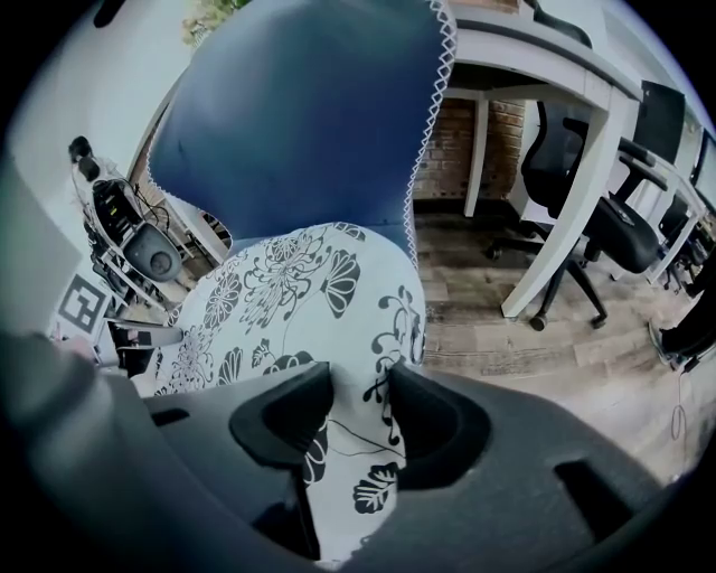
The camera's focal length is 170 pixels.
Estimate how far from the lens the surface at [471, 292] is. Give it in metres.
About 0.640 metres from the camera.
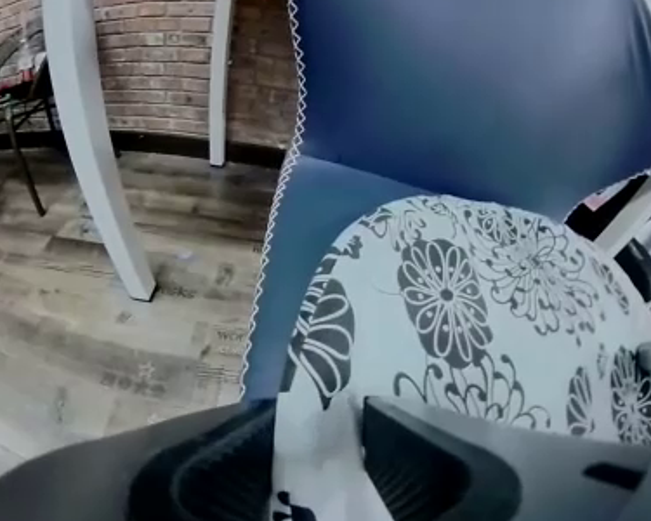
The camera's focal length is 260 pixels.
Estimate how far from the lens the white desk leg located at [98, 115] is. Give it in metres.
About 0.285 metres from the camera.
